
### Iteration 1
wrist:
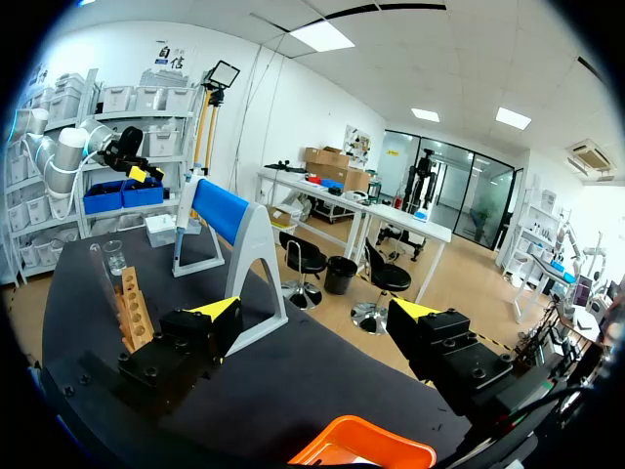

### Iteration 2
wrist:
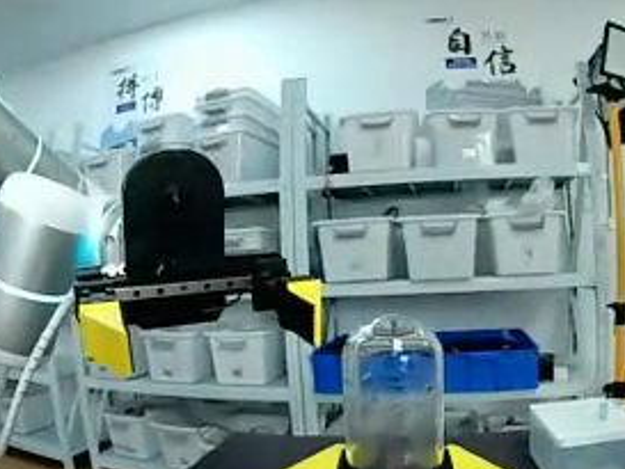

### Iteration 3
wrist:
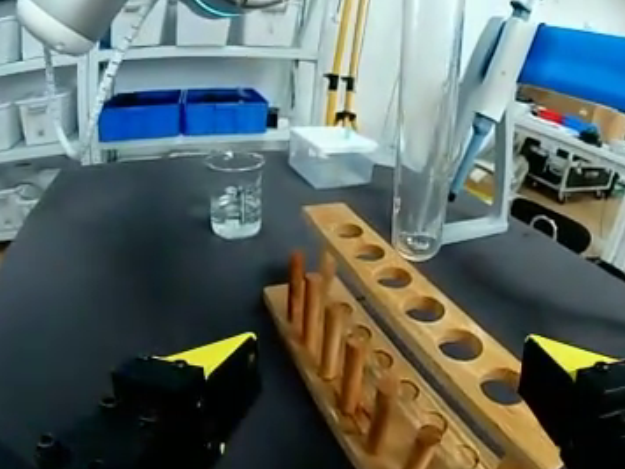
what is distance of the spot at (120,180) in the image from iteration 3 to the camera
2 ft
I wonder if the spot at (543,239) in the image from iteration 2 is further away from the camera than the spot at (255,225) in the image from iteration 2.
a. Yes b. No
b. No
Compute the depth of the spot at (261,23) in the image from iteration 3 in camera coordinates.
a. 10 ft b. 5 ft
b. 5 ft
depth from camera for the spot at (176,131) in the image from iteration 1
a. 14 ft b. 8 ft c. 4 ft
c. 4 ft
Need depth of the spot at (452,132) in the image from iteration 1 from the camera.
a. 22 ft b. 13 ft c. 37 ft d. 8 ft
b. 13 ft
